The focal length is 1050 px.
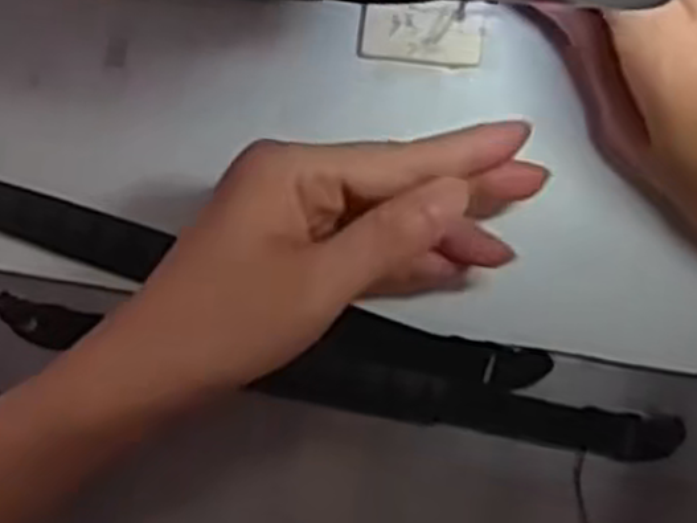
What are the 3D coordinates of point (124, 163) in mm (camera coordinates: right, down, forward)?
(-77, -34, 357)

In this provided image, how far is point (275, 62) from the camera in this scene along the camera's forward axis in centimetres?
36.2

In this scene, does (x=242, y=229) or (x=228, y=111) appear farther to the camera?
(x=228, y=111)

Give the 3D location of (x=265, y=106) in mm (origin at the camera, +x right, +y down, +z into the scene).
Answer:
(-29, -53, 360)

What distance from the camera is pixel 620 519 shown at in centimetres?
36.1

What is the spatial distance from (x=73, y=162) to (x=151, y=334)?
0.091m

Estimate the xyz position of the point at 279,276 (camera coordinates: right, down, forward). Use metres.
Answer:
(-0.019, 0.004, 0.294)

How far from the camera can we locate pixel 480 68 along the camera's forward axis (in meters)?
0.360

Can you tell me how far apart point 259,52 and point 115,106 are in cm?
5.3

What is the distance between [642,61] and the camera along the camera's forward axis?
30.2cm

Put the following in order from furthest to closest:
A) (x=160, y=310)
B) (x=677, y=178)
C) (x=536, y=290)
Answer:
(x=536, y=290)
(x=677, y=178)
(x=160, y=310)

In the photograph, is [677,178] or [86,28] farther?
[86,28]

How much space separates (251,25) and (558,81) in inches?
4.11

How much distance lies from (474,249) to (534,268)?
3.3cm

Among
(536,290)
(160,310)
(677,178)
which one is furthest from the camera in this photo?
(536,290)

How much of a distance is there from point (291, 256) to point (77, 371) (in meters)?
0.071

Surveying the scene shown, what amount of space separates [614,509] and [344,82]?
0.170 meters

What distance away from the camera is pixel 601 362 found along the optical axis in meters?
0.359

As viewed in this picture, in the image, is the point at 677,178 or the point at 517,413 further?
the point at 517,413

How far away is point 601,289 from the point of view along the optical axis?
0.358 metres

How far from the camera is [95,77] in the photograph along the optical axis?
0.363 meters

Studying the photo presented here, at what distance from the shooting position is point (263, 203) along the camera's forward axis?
298mm

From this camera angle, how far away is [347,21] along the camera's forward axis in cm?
36.0
